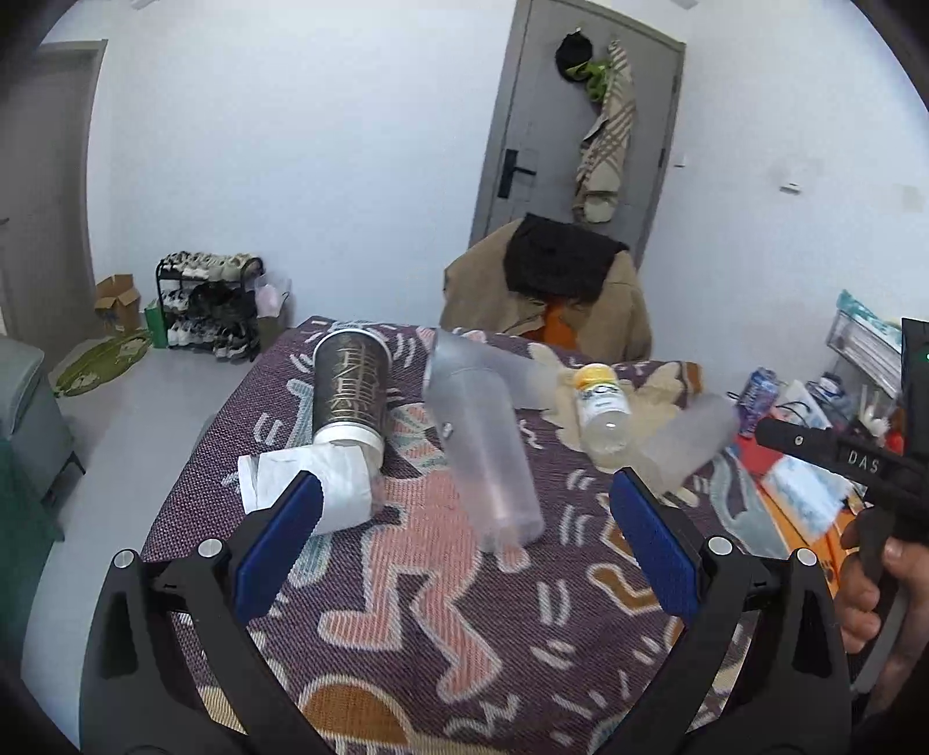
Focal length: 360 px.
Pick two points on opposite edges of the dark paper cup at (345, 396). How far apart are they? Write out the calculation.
Real size: about 6.9 cm
Edge pixels: (313, 394), (386, 400)
Size in pixels = sqrt((386 - 313)^2 + (400 - 394)^2) = 73 px
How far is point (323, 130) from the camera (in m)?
1.274
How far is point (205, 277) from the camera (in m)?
1.369
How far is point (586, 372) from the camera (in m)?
0.441
